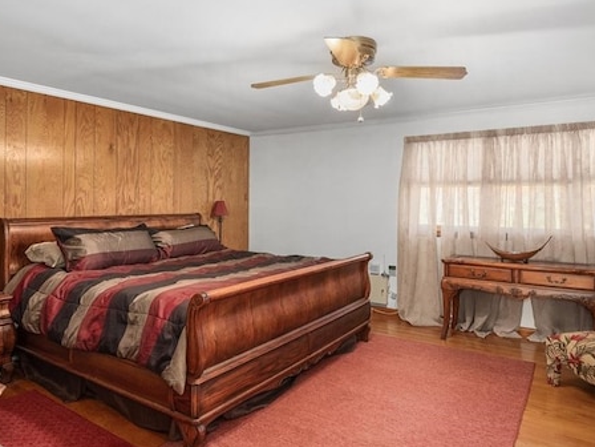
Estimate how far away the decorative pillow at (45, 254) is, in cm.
339.3
